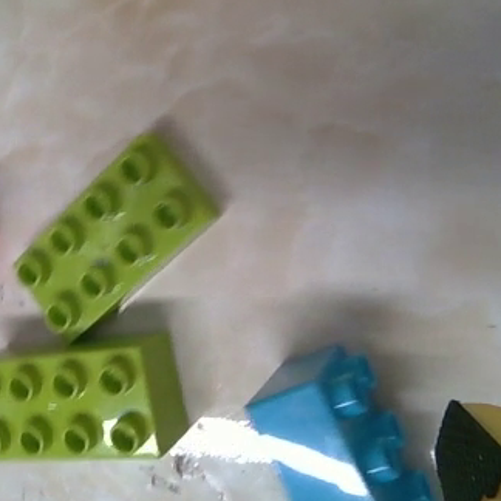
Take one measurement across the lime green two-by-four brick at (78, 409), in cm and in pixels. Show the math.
Real size ≈ 3.3 cm
Opposite edges: (68, 347), (87, 459)
Size in pixels = sqrt((87 - 68)^2 + (459 - 347)^2) = 114 px
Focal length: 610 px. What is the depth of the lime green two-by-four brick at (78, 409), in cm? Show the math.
Distance = focal length * real size / size in pixels = 610 * 3.3 / 114 = 17.7 cm
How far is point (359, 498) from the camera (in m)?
0.14
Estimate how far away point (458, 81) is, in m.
0.15
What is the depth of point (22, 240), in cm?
20.2
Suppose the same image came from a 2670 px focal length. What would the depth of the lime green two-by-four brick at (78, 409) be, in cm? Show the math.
Distance = focal length * real size / size in pixels = 2670 * 3.3 / 114 = 77.3 cm
